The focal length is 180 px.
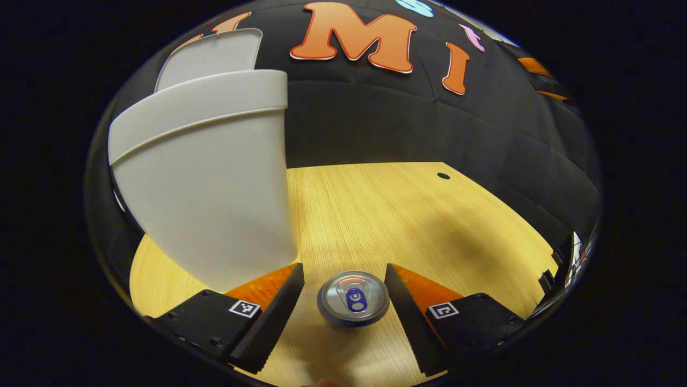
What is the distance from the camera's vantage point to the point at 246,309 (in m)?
0.061

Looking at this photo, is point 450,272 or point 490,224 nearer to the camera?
point 450,272

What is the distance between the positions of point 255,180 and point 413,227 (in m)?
0.332

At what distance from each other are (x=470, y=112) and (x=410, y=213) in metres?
0.646

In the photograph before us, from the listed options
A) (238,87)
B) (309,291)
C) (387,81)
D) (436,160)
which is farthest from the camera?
(436,160)

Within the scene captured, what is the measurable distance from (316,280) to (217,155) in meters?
0.248

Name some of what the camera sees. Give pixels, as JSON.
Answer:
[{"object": "lid", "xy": [211, 56]}, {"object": "can", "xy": [353, 298]}]

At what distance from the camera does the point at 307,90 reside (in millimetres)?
368

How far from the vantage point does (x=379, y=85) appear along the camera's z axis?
0.400 m

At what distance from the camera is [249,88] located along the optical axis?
0.332 ft

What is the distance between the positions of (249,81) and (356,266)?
0.324m

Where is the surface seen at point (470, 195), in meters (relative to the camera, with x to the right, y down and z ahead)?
(0.444, -0.013, 0.487)

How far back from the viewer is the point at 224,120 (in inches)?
4.11

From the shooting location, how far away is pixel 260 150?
0.490 ft

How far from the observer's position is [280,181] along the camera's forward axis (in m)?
0.199

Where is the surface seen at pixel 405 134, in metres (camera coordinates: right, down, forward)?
(0.222, -0.269, 0.559)

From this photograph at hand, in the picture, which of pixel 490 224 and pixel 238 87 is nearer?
pixel 238 87

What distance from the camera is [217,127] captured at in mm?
104
